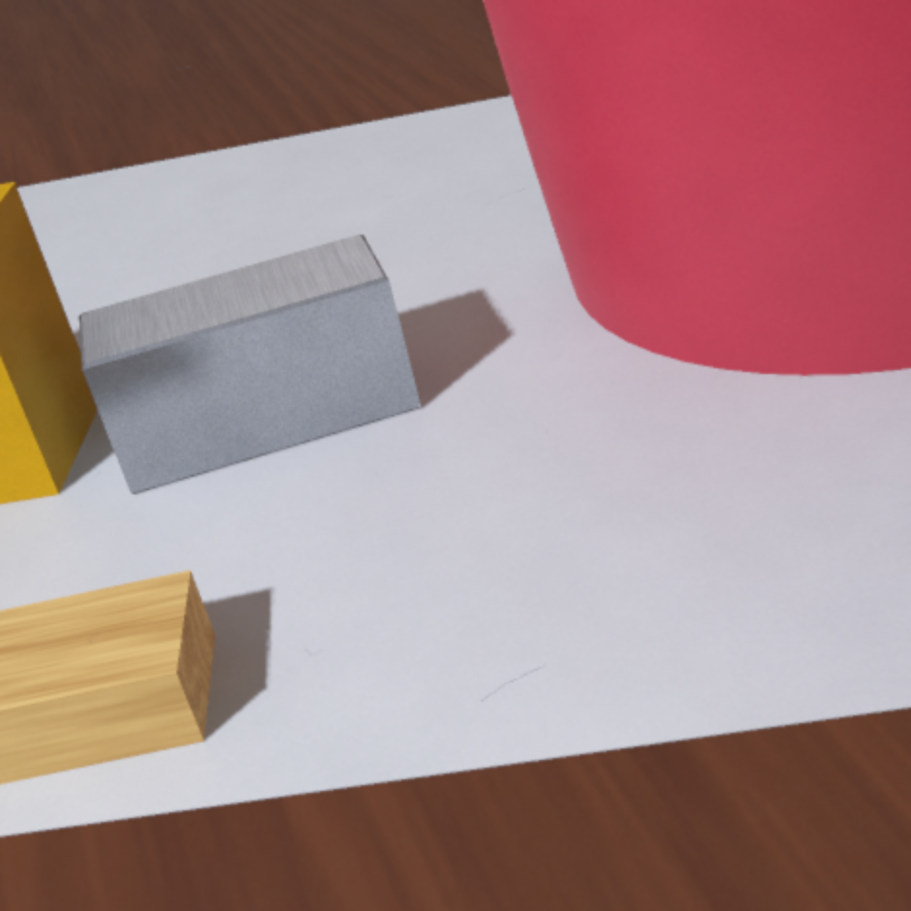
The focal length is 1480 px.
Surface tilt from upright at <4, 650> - 90°
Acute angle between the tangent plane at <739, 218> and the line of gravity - 7°
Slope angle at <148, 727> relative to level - 90°
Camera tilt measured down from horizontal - 30°
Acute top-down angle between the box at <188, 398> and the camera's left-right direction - 14°
